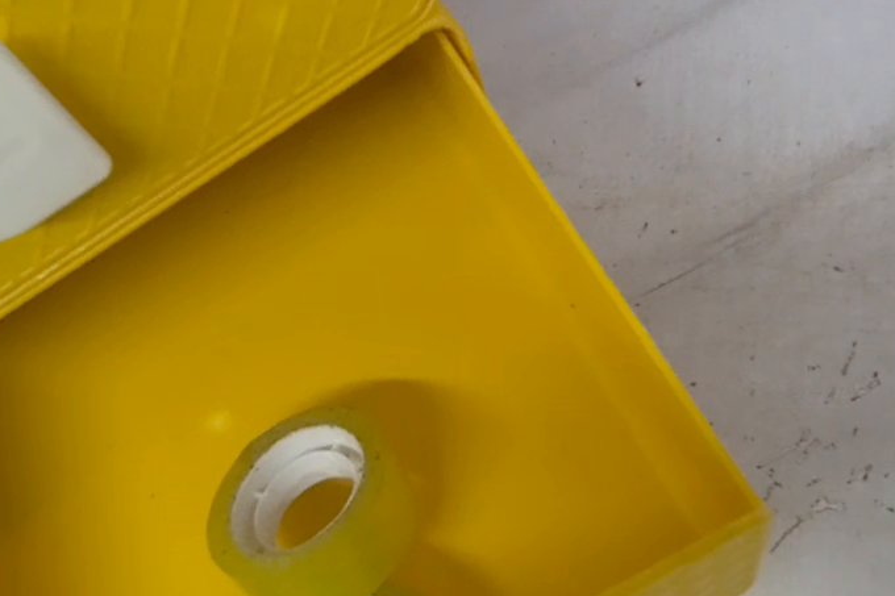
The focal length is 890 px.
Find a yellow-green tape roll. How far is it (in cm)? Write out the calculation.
Pixel: (319, 575)
Edge pixels: (221, 567), (399, 468)
Size in pixels = √((399 − 221)² + (567 − 468)²) = 204 px
Real size ≈ 4.6 cm
Distance = focal length × real size / size in pixels = 890 × 4.6 / 204 = 20.1 cm
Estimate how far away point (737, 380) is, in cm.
30.0
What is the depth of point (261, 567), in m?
0.20
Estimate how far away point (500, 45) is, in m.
0.39
